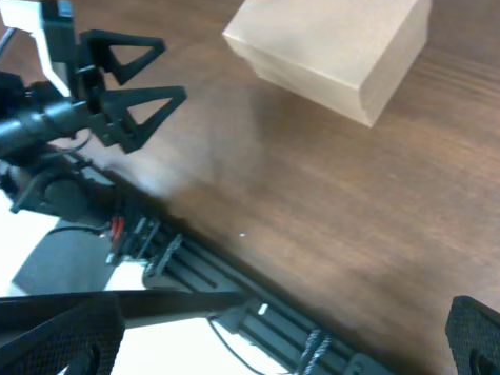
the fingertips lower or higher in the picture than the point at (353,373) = higher
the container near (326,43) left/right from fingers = right 4 cm
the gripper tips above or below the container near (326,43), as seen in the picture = below
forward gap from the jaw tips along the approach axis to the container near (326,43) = 32 cm
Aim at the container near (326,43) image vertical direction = up
